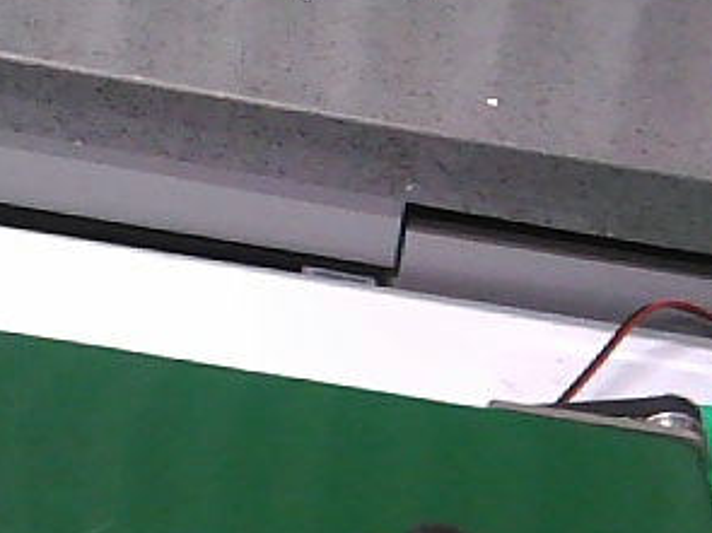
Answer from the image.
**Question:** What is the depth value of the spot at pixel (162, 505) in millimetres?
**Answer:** 352 mm

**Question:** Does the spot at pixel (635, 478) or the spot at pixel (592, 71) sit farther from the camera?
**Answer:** the spot at pixel (592, 71)

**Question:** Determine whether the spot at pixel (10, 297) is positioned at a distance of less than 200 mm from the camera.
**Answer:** nope

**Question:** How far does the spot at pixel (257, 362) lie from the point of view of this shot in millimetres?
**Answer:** 534 mm

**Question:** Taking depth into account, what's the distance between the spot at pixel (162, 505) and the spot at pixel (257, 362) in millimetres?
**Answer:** 185 mm

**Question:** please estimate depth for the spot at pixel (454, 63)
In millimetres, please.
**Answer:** 632 mm

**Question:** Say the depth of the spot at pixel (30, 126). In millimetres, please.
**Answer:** 569 mm

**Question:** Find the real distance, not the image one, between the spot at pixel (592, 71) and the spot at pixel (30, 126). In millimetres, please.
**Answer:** 297 mm

